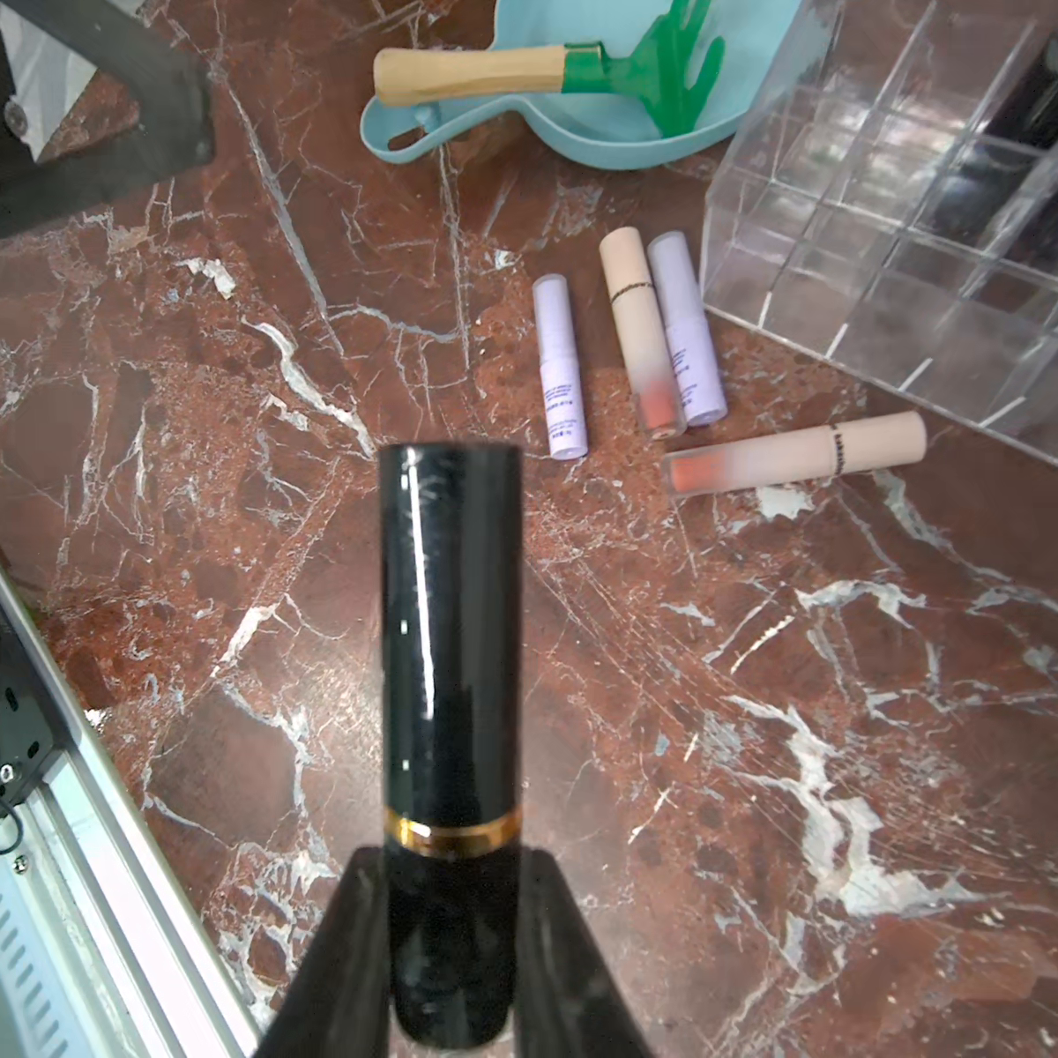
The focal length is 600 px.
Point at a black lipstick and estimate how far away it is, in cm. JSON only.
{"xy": [450, 641], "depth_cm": 7.6}
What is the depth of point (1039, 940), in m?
0.202
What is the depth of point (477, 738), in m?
0.078
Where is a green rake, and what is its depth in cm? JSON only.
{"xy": [629, 64], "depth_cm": 28.5}
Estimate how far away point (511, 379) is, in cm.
29.7
